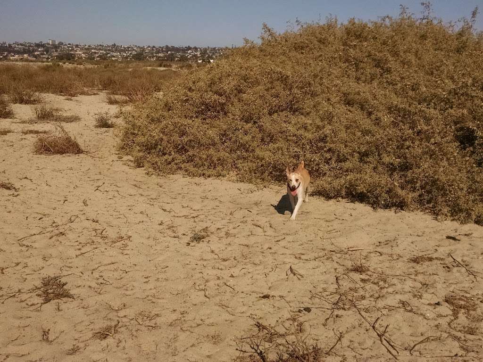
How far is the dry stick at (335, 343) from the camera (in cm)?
266.8
